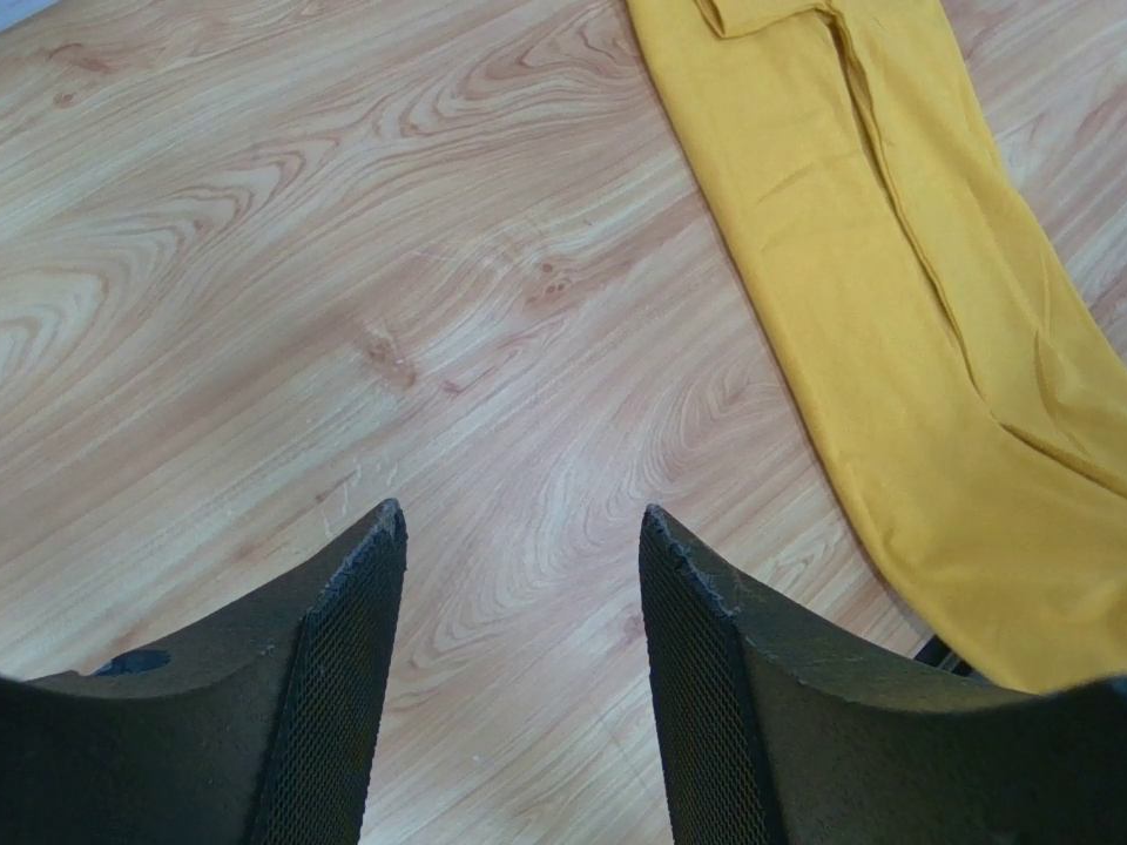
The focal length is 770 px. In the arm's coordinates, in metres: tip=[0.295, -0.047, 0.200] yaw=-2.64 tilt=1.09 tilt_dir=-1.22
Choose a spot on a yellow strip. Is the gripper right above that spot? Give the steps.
Yellow strip: pixel (909, 317)
Where the gripper would land: (401, 554)
Gap right in the picture: about 0.285 m
Gap up in the picture: about 0.140 m
Picture right, in the arm's axes = (cos(yaw), sin(yaw)) = (cos(-2.64), sin(-2.64)) = (-0.877, -0.481)
Picture up, in the arm's axes = (-sin(yaw), cos(yaw)) = (0.481, -0.877)
Move = gap right * picture right + gap up * picture up = 0.285 * (-0.877, -0.481) + 0.140 * (0.481, -0.877) = (-0.183, -0.260) m
New position = tip + move = (0.295, -0.047) + (-0.183, -0.260) = (0.112, -0.307) m
Length of the move = sqrt((-0.183)^2 + (-0.260)^2) = 0.318 m
Lined up (within 0.02 m)? 0.318 >= 0.02, so no
